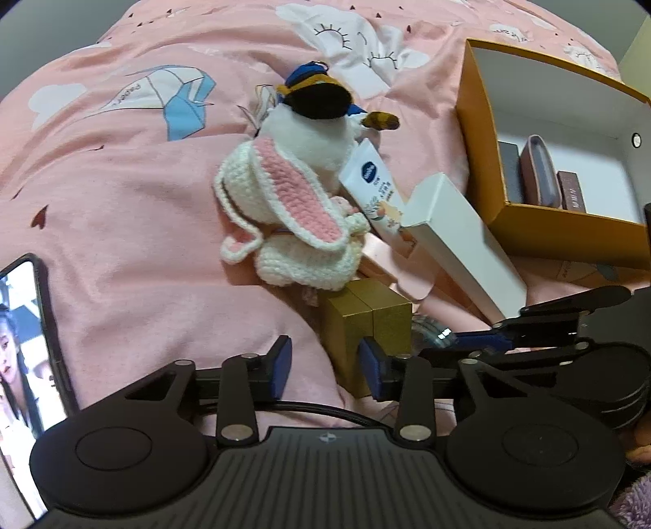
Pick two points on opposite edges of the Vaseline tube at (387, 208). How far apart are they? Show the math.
Physical size ≈ 8.7 cm
Opposite edges: (351, 155), (413, 246)
Apparent size = √((413 - 351)² + (246 - 155)²) = 110 px
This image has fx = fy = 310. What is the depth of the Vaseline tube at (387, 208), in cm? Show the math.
Depth = focal length × physical size / apparent size = 310 × 8.7 / 110 = 24.5 cm
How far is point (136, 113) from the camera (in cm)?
17.1
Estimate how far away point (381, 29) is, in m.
0.344
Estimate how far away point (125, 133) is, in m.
0.164
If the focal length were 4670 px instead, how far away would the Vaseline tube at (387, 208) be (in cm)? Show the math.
Depth = focal length × physical size / apparent size = 4670 × 8.7 / 110 = 369.4 cm
